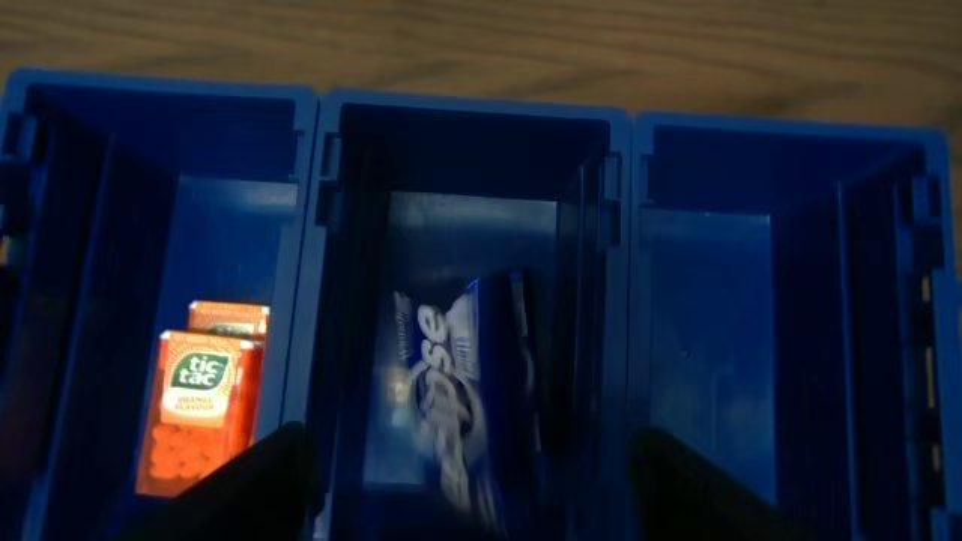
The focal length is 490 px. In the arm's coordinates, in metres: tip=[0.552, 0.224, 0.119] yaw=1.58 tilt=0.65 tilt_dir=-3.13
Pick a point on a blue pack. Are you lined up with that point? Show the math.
Blue pack: at (457, 382)
Spot straight below the gripper: (479, 392)
Gap right in the picture ≈ -0.009 m
Gap up in the picture ≈ 0.003 m
Picture right, in the arm's axes = (cos(yaw), sin(yaw)) = (cos(1.58), sin(1.58)) = (-0.009, 1.000)
Picture up, in the arm's axes = (-sin(yaw), cos(yaw)) = (-1.000, -0.009)
Move = gap right × picture right + gap up × picture up = -0.009 × (-0.009, 1.000) + 0.003 × (-1.000, -0.009) = (-0.003, -0.009) m
Target = tip + move = (0.552, 0.224) + (-0.003, -0.009) = (0.549, 0.215) m
Distance to move = √((-0.003)² + (-0.009)²) = 0.009 m
Lined up (within 0.02 m)? 0.009 < 0.02, so yes
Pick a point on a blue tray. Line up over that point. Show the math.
Blue tray: at (474, 110)
Spot straight below the gripper: (479, 392)
Gap right in the picture ≈ -0.005 m
Gap up in the picture ≈ 0.094 m
Picture right, in the arm's axes = (cos(yaw), sin(yaw)) = (cos(1.58), sin(1.58)) = (-0.009, 1.000)
Picture up, in the arm's axes = (-sin(yaw), cos(yaw)) = (-1.000, -0.009)
Move = gap right × picture right + gap up × picture up = -0.005 × (-0.009, 1.000) + 0.094 × (-1.000, -0.009) = (-0.094, -0.006) m
Target = tip + move = (0.552, 0.224) + (-0.094, -0.006) = (0.458, 0.218) m
Distance to move = √((-0.094)² + (-0.006)²) = 0.094 m
Lined up before the move (within 0.02 m)? 0.094 ≥ 0.02, so no
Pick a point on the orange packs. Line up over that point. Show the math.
Orange packs: at (203, 404)
Spot straight below the gripper: (479, 392)
Gap right in the picture ≈ -0.109 m
Gap up in the picture ≈ -0.010 m
Picture right, in the arm's axes = (cos(yaw), sin(yaw)) = (cos(1.58), sin(1.58)) = (-0.009, 1.000)
Picture up, in the arm's axes = (-sin(yaw), cos(yaw)) = (-1.000, -0.009)
Move = gap right × picture right + gap up × picture up = -0.109 × (-0.009, 1.000) + (-0.010) × (-1.000, -0.009) = (0.011, -0.109) m
Target = tip + move = (0.552, 0.224) + (0.011, -0.109) = (0.563, 0.115) m
Distance to move = √(0.011² + (-0.109)²) = 0.110 m
Lined up before the move (within 0.02 m)? 0.110 ≥ 0.02, so no
